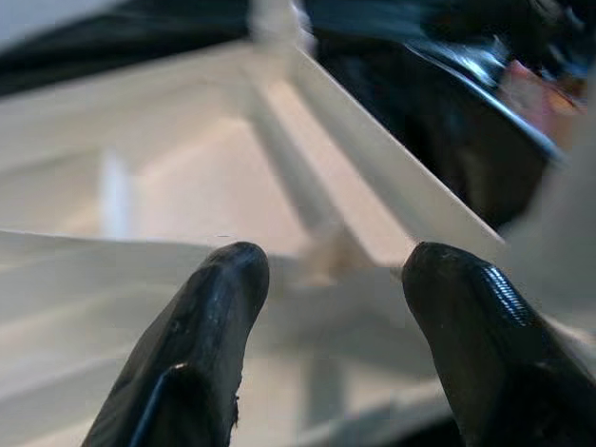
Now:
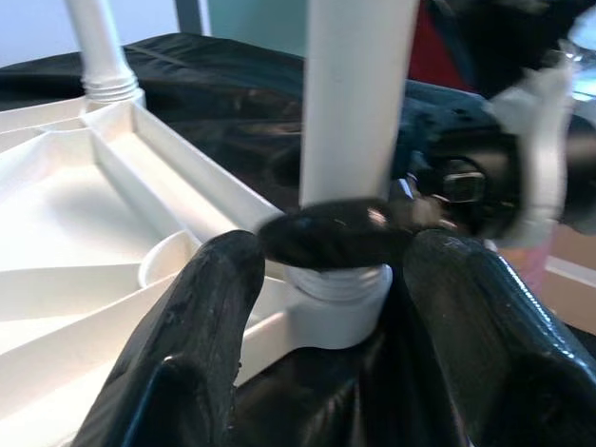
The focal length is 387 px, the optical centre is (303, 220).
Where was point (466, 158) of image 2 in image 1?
out of view
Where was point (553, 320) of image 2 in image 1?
on the gripper
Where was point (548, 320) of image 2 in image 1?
on the gripper
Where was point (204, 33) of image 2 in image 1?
out of view
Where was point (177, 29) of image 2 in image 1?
out of view
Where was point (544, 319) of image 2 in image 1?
on the gripper
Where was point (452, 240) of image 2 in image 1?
on the gripper
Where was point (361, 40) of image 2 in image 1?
out of view
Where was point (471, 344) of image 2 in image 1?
on the gripper
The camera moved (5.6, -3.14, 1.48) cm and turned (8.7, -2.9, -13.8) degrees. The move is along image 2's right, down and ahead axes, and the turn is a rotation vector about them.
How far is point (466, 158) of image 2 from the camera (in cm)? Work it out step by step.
Same point in image 1: out of view, so can't triangulate
Depth by eye: about 13.8 cm
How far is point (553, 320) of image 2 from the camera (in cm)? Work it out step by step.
Same point in image 1: it moves with the camera, so can't triangulate
Depth by eye: about 6.1 cm
